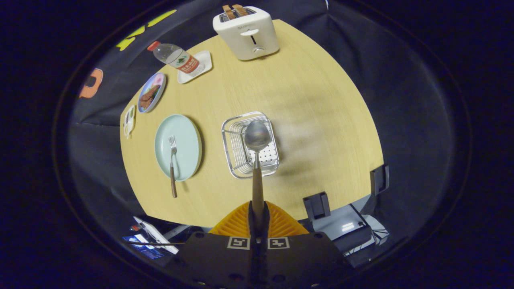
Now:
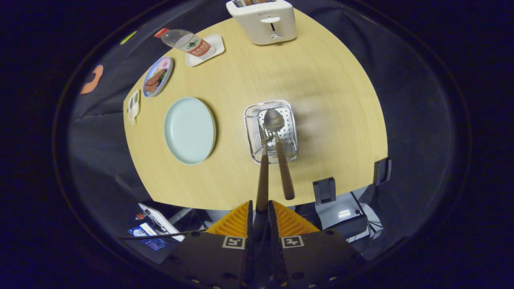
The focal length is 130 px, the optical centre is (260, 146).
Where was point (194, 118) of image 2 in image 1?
[182, 135]
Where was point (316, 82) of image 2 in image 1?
[300, 95]
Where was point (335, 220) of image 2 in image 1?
[339, 234]
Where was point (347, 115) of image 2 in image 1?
[334, 126]
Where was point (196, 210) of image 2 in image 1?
[191, 228]
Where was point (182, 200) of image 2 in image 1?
[173, 215]
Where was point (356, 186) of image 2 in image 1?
[353, 198]
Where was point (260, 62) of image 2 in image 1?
[245, 78]
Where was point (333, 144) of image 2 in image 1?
[321, 158]
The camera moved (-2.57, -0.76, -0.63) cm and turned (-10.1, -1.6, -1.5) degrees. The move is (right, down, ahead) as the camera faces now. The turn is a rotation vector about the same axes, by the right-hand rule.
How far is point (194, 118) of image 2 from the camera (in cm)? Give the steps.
Same point in image 1: (182, 135)
Lens distortion: too large to triangulate
Depth ≈ 31.4 cm
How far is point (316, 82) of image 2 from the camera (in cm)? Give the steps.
Same point in image 1: (300, 95)
Lens distortion: too large to triangulate
Depth ≈ 24.1 cm
